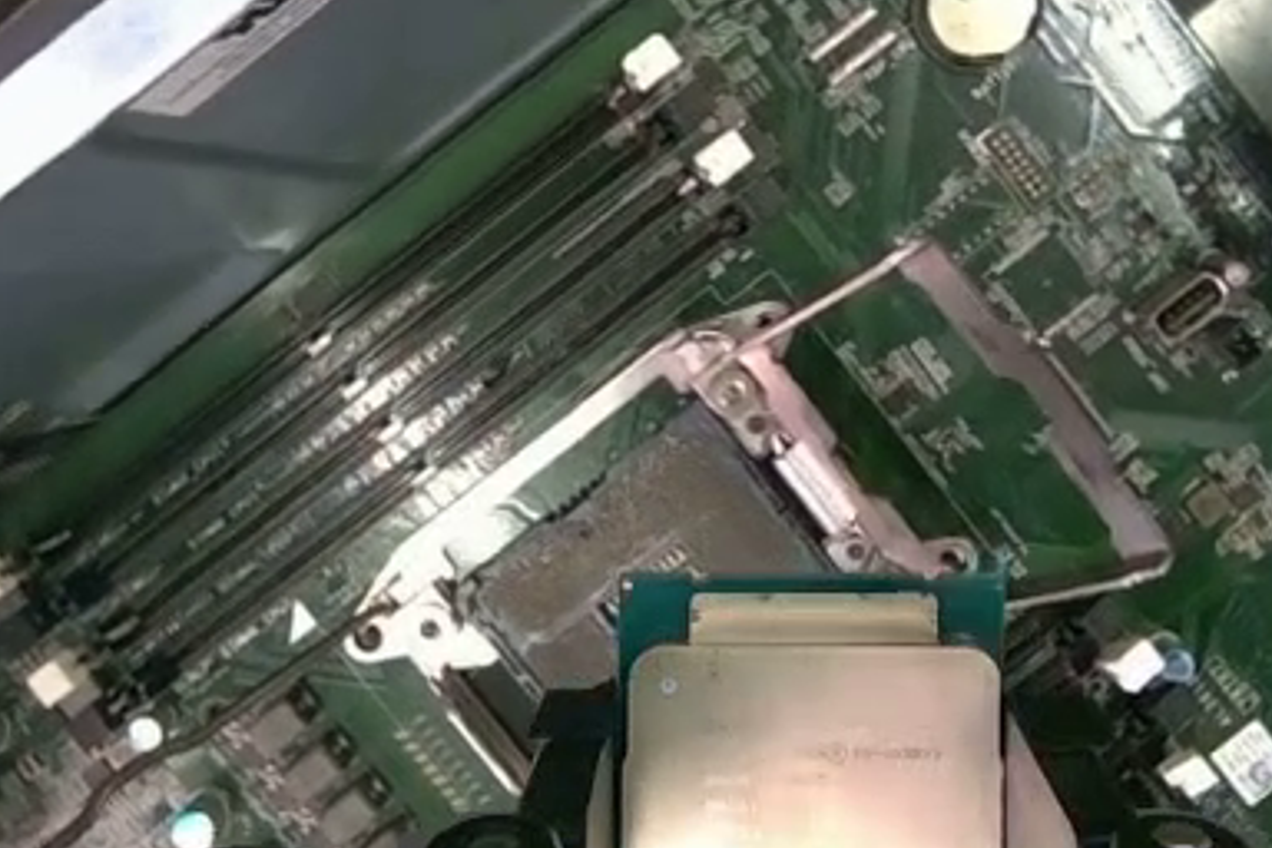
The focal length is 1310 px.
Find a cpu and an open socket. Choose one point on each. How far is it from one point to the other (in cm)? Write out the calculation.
Cpu: pixel (813, 816), depth ~ 14.3 cm
Open socket: pixel (644, 538), depth ~ 24.1 cm
Offset in the image plane ~ 2.7 cm
Depth offset = 24.1 - 14.3 = 9.8 cm
Total distance = sqrt(offset in the image plane**2 + depth offset**2) = sqrt(2.7**2 + 9.8**2) = 10.2 cm
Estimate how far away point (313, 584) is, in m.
0.244
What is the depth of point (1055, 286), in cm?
24.6
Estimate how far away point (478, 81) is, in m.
0.231
